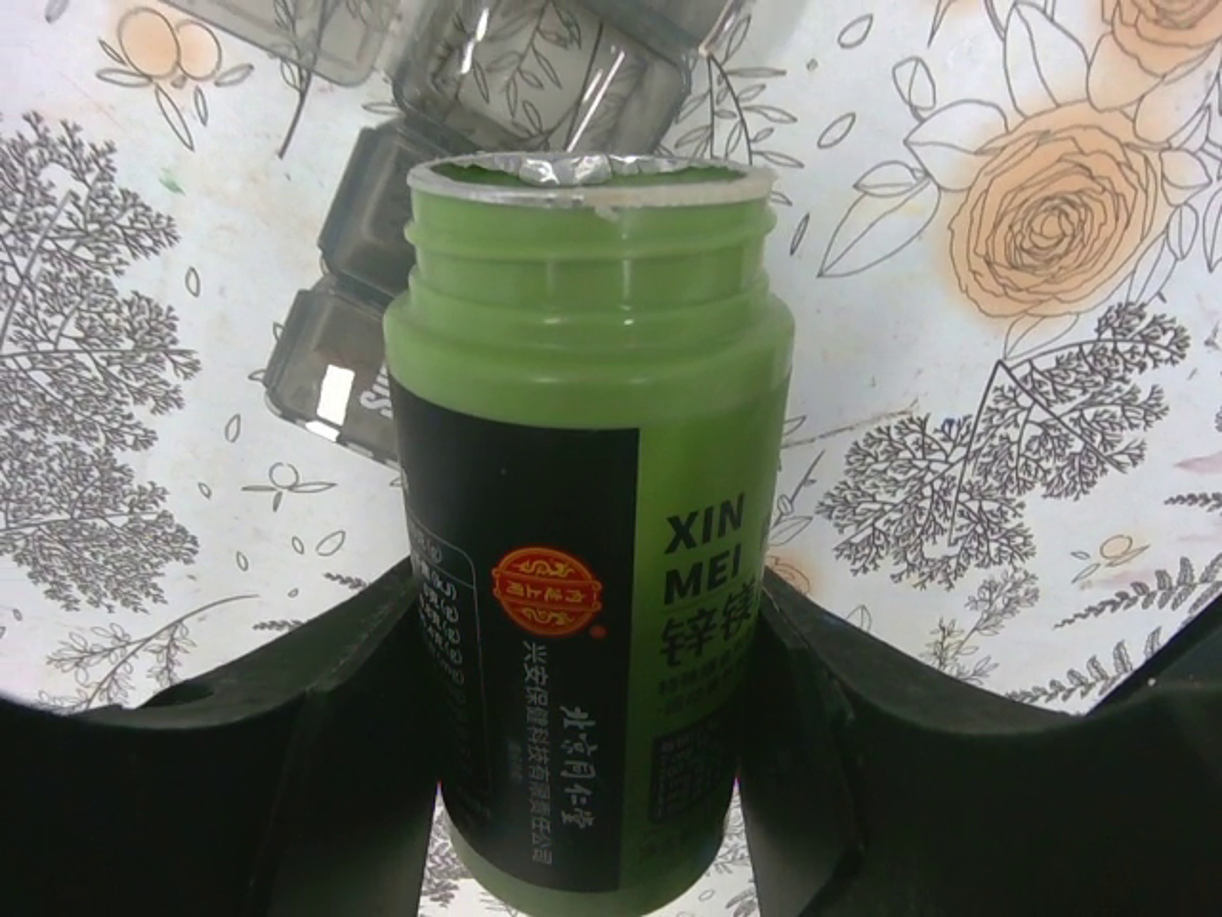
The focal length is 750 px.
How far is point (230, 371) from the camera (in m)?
0.156
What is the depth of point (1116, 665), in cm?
20.9
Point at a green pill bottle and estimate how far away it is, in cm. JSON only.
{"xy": [592, 335], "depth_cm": 7.2}
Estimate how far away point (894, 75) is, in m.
0.128
